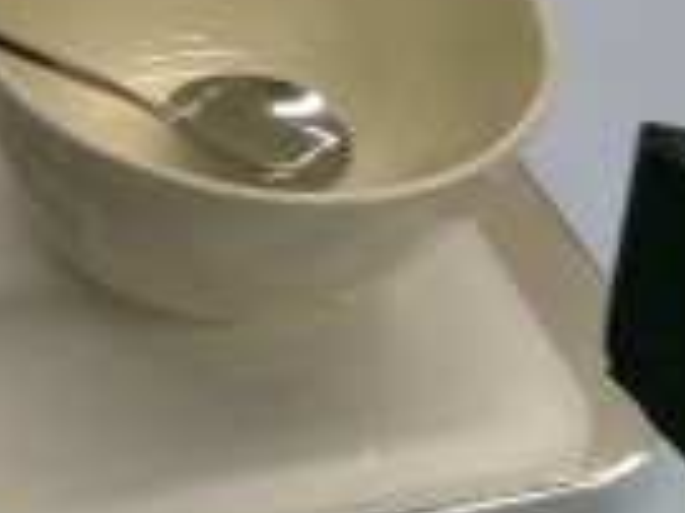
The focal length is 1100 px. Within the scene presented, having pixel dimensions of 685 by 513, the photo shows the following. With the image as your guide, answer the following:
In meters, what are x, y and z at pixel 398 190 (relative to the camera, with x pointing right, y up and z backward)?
(0.008, 0.011, -0.190)

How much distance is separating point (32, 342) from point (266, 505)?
0.058 meters

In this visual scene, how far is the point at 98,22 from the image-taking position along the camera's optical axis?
259mm

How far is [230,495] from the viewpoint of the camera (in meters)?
0.222

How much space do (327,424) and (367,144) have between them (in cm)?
7.3

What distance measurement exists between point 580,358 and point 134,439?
0.099m

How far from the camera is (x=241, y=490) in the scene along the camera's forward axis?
0.735 ft

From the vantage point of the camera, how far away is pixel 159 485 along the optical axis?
21.8 cm

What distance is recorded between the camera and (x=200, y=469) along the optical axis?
0.223 meters

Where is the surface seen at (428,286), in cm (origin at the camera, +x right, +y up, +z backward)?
(1.8, -0.6, -26.8)

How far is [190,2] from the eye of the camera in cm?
27.2

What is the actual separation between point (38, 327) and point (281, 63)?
95 millimetres

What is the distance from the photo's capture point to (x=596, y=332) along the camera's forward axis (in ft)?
0.844

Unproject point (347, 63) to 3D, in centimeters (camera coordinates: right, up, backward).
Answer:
(0.1, 4.7, -27.7)

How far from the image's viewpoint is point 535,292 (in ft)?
0.887

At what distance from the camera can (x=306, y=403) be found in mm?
238
